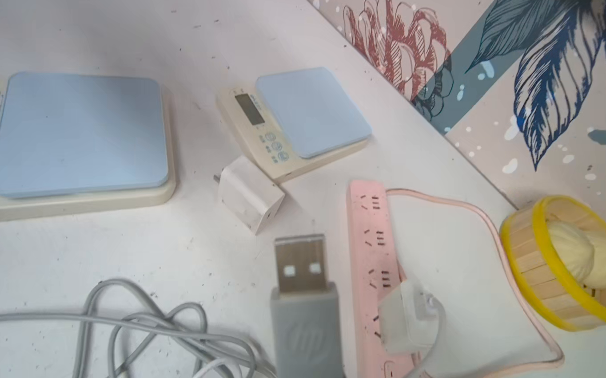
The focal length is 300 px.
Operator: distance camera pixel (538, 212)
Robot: Maybe 39.6 cm.
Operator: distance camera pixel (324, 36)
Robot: Maybe 54.7 cm.
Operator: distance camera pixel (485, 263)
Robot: Maybe 40.2 cm.
